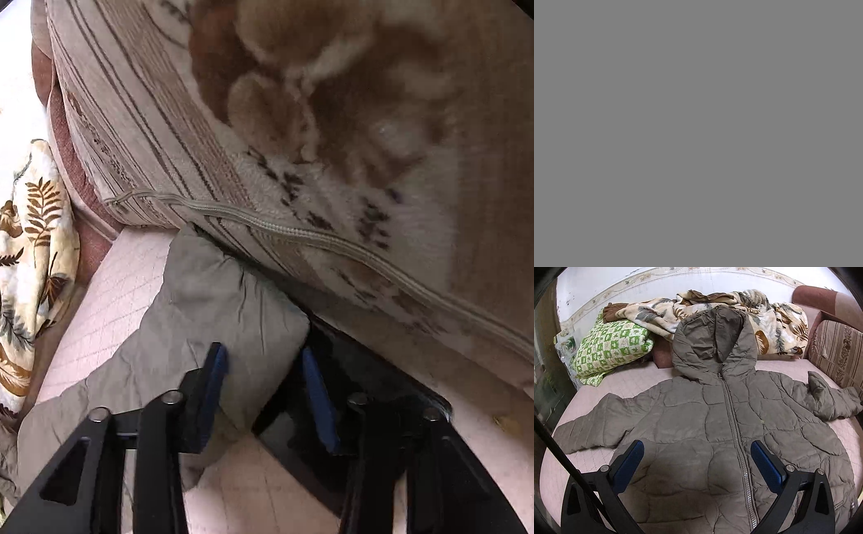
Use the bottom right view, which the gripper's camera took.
The grey-brown hooded puffer jacket @ (x=703, y=422) appears at a camera distance of 248 millimeters.
The distance from the camera to the leaf-print blanket @ (x=770, y=322) is 423 millimeters.
As for the spot at (x=725, y=478) and the pink bed @ (x=632, y=382), the farther away is the pink bed @ (x=632, y=382).
The green checked pillow @ (x=610, y=347) sits 390 millimeters from the camera.
The grey-brown hooded puffer jacket @ (x=703, y=422) and the spot at (x=704, y=453) sit about 68 millimeters from each other.
Of the spot at (x=727, y=350) and the spot at (x=760, y=494), the one with the larger depth is the spot at (x=727, y=350).
